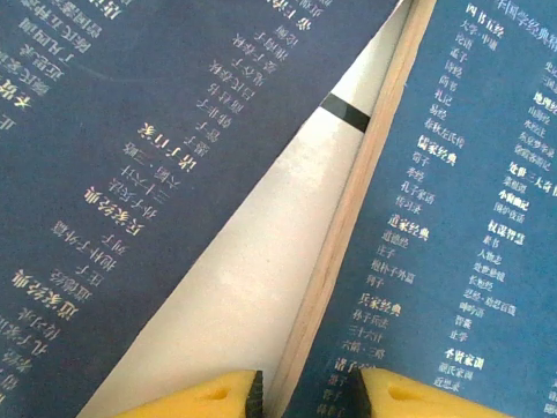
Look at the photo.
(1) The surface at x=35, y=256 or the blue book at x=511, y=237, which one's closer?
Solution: surface at x=35, y=256
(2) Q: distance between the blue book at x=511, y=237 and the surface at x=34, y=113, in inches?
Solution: 3.9
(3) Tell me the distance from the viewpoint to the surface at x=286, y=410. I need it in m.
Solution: 0.086
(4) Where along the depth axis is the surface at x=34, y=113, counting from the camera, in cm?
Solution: 7.6
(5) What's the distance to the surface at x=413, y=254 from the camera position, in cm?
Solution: 9.3
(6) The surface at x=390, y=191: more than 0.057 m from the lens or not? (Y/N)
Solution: Y
